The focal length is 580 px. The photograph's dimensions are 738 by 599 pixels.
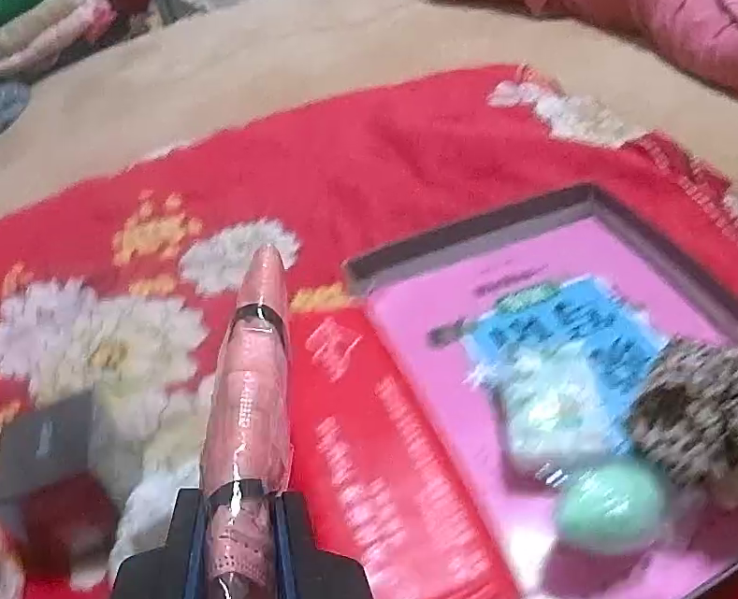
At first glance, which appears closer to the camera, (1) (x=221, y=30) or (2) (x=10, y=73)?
(1) (x=221, y=30)

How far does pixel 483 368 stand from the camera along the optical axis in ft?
1.162

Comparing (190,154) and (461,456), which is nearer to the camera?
(461,456)

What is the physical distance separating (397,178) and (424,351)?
9.48 inches

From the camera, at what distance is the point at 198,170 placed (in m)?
0.642

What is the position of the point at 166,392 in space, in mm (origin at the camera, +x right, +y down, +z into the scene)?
(-141, 64, 382)

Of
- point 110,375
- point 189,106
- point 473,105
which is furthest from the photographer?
point 189,106

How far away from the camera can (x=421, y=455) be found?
22.0 centimetres

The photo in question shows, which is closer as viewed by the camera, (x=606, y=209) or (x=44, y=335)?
(x=606, y=209)

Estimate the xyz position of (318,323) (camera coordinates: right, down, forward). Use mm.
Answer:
(-25, 12, 286)

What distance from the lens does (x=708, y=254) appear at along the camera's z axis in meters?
0.395

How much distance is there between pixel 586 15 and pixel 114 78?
1.068m

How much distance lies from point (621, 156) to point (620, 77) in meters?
0.297

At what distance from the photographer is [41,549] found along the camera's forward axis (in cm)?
28.2

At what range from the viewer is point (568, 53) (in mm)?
801

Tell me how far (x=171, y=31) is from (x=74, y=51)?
0.375m

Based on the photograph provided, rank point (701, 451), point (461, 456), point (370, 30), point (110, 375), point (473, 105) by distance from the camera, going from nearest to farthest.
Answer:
point (701, 451), point (461, 456), point (110, 375), point (473, 105), point (370, 30)

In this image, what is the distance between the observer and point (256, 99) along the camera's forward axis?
0.840 m

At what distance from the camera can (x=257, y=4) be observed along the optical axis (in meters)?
1.590

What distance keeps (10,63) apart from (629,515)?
2.008 metres

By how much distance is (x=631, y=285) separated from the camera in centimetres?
38.9

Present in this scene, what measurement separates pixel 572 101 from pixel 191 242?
0.449m

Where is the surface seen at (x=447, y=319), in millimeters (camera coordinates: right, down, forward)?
(54, 13, 394)
